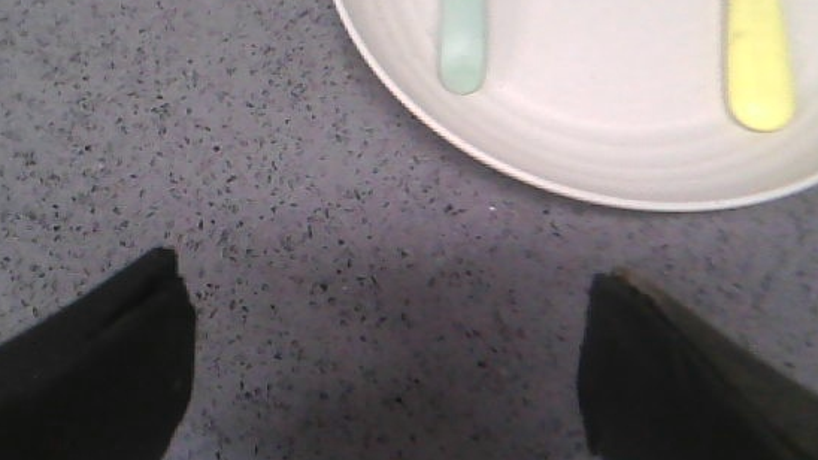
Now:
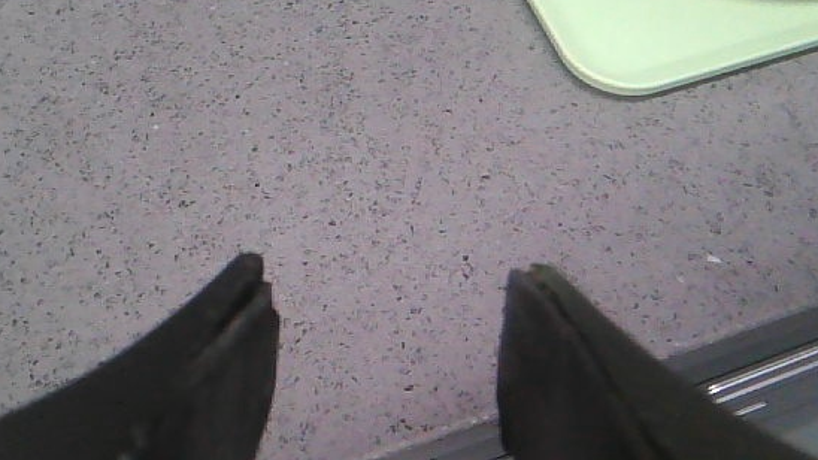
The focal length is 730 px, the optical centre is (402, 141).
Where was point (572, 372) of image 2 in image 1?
on the gripper
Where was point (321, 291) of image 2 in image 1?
hidden
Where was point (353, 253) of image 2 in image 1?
hidden
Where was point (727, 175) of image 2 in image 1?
out of view
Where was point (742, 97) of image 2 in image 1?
out of view
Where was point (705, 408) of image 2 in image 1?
on the gripper
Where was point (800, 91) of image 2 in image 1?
out of view
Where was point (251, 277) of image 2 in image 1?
on the gripper
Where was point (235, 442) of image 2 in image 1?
on the gripper
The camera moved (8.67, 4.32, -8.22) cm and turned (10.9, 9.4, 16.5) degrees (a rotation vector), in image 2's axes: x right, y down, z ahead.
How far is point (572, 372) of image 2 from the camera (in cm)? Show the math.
Same point in image 1: it moves with the camera, so can't triangulate
Depth by eye: about 9.3 cm
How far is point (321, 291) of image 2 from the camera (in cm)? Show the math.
Same point in image 1: hidden, so can't triangulate
Depth by eye: about 30.5 cm
